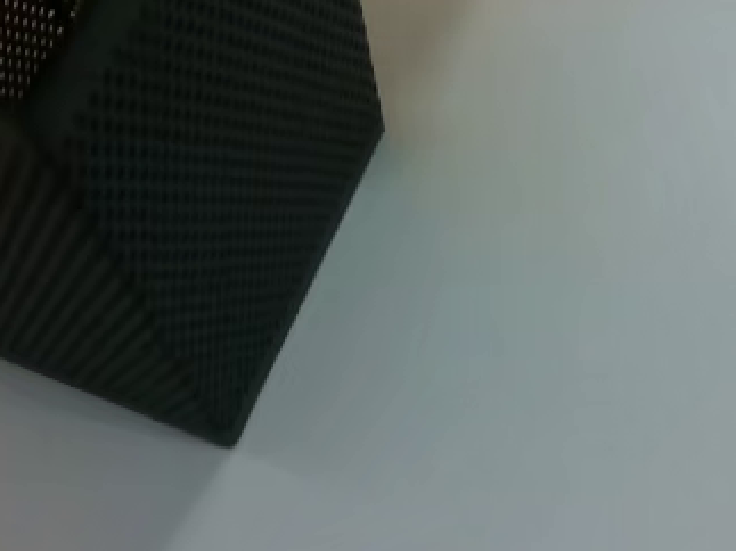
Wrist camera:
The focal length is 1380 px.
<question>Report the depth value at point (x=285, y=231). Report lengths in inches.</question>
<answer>Looks like 9 in.</answer>
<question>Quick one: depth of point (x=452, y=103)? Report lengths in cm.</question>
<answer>That's 27 cm.</answer>
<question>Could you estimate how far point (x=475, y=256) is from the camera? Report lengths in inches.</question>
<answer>Its depth is about 10 in.</answer>
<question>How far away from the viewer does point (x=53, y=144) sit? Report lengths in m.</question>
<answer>Around 0.15 m.</answer>
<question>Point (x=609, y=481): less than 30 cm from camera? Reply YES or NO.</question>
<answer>YES</answer>
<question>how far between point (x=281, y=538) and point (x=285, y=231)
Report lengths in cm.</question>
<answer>Close to 5 cm.</answer>
